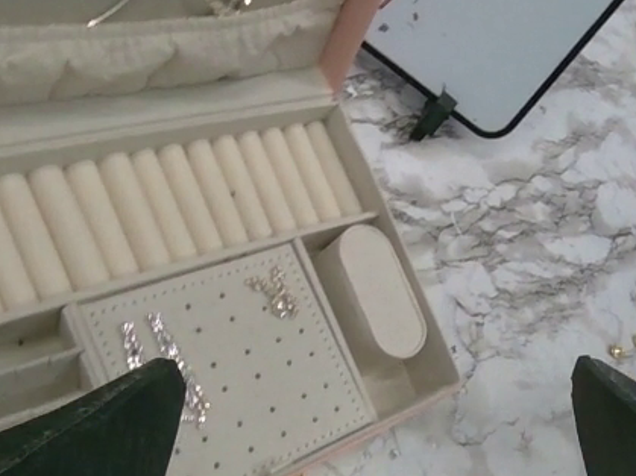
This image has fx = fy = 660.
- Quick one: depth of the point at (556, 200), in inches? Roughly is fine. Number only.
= 21
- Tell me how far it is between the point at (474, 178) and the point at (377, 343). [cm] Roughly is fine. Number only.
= 22
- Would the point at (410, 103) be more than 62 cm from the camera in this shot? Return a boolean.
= False
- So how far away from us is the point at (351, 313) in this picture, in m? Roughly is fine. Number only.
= 0.33
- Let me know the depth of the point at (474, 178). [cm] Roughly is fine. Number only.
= 49
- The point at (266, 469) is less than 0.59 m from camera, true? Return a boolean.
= True
